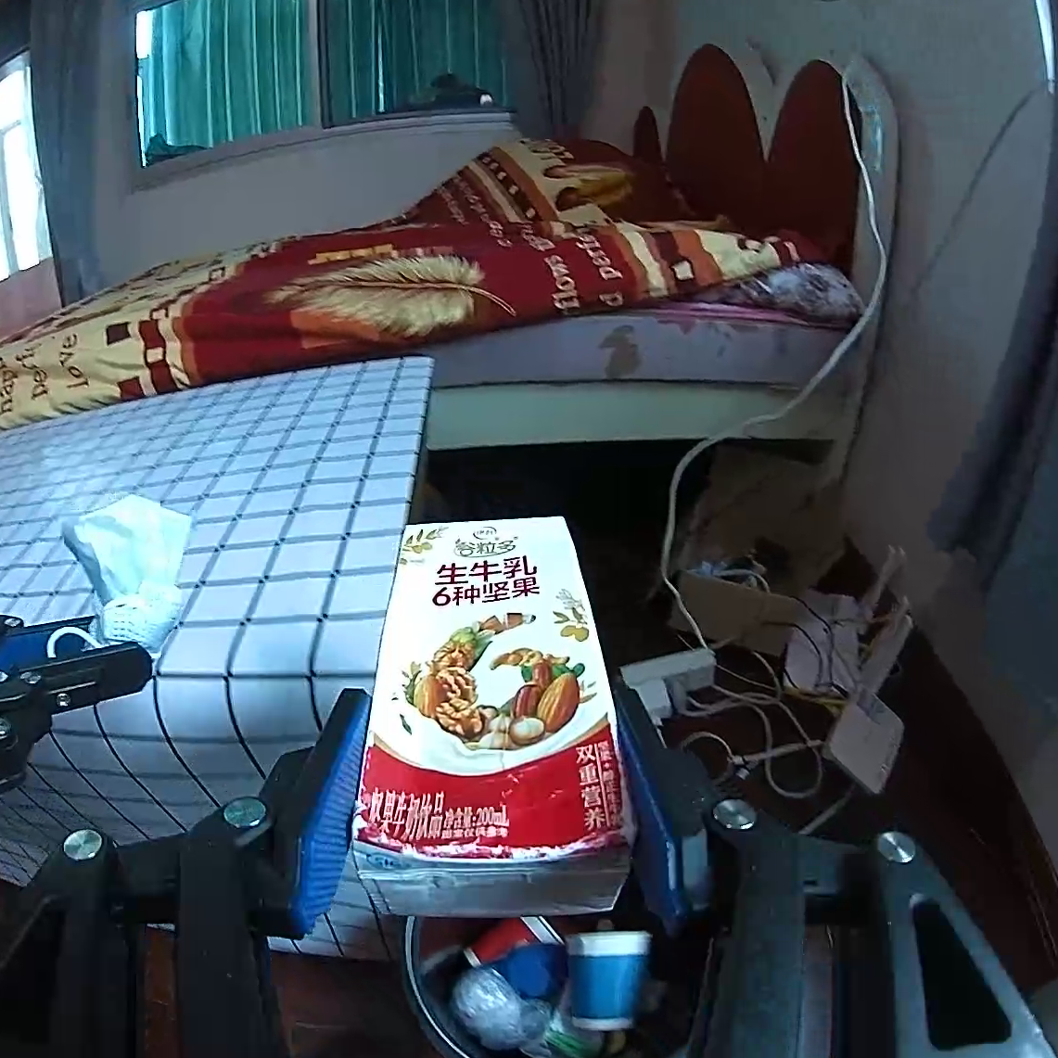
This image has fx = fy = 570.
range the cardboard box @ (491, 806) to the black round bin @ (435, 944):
40.9 centimetres
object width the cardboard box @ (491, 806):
4.9 centimetres
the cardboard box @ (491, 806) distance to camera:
9.5 centimetres
